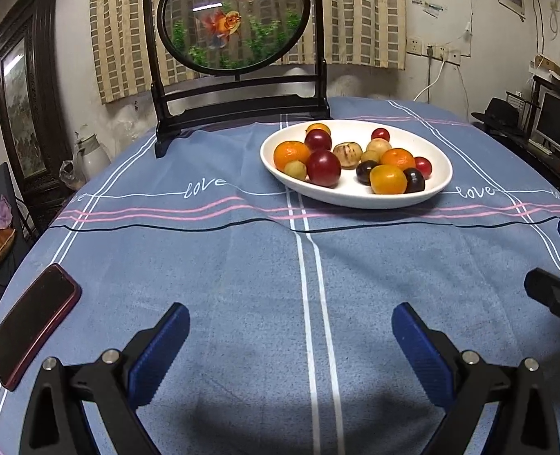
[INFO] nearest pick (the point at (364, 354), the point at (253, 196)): the point at (364, 354)
